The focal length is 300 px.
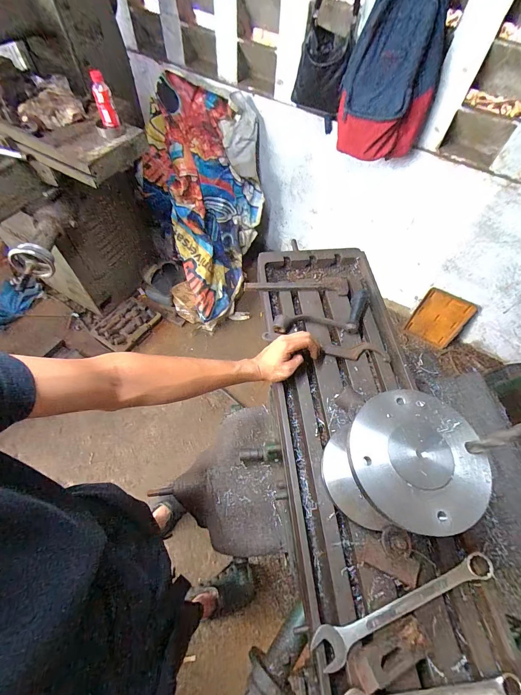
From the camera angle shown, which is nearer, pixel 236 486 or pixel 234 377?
pixel 234 377

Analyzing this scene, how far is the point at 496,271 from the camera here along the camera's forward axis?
133.7cm

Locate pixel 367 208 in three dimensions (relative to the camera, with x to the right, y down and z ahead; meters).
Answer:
(0.517, -0.673, 1.462)

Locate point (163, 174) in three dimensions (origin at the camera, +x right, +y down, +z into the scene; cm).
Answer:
(-46.2, -82.7, 144.3)

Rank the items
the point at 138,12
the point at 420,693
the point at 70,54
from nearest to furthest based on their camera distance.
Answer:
the point at 420,693, the point at 70,54, the point at 138,12

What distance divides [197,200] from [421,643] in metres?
1.542

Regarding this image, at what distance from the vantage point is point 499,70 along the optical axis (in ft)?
3.169

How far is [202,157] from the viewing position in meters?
1.388

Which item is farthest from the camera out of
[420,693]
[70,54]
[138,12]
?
[138,12]

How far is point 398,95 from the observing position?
3.266ft

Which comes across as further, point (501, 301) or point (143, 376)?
point (501, 301)

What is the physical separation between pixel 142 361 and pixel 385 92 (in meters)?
1.182

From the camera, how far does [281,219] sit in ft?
5.727

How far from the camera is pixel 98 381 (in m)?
0.364

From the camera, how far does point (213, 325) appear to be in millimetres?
1636

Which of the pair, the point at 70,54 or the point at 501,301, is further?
the point at 501,301

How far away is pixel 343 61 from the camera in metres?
1.065

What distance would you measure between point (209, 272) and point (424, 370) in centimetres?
113.0

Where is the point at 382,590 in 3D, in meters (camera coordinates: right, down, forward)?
(0.170, 0.340, 0.423)

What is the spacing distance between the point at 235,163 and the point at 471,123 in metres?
0.947

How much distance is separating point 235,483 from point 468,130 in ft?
4.676

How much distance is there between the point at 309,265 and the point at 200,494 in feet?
1.942

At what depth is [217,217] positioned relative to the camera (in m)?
1.541
